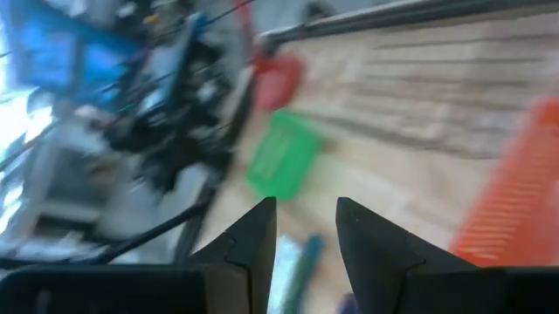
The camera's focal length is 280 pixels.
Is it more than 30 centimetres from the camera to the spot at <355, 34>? Yes.
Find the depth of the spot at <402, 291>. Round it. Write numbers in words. Six centimetres.
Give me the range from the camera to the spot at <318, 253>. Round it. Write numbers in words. Forty-two centimetres.
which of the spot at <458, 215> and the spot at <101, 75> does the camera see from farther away The spot at <101, 75>.
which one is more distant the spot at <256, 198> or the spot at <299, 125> The spot at <256, 198>.
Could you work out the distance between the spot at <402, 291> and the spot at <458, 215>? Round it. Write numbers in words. Twenty-eight centimetres.
